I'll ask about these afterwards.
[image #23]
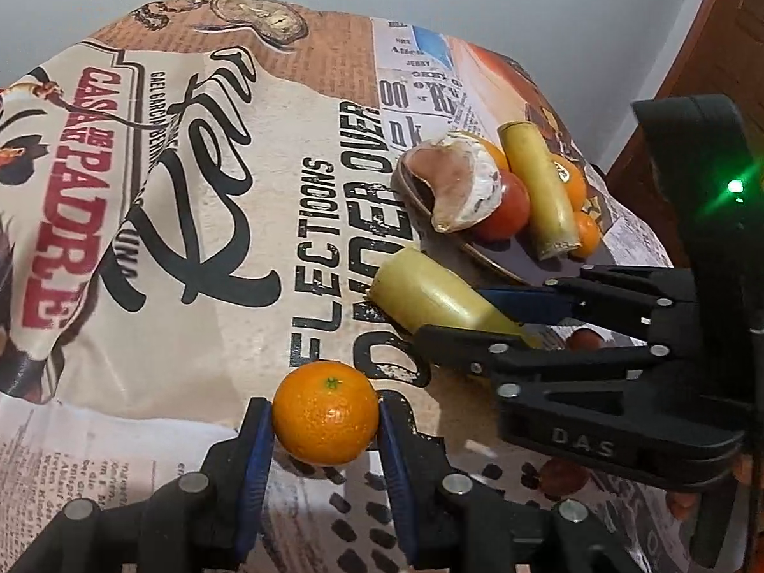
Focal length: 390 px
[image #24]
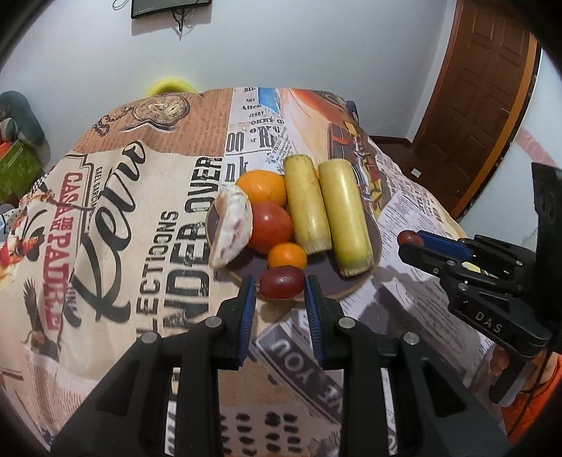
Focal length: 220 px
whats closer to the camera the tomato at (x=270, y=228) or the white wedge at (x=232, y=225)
The white wedge.
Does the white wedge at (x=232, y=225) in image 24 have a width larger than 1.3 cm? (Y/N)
Y.
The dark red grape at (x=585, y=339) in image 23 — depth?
20.2 cm.
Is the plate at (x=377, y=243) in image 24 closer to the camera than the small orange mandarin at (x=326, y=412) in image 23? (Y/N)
N.
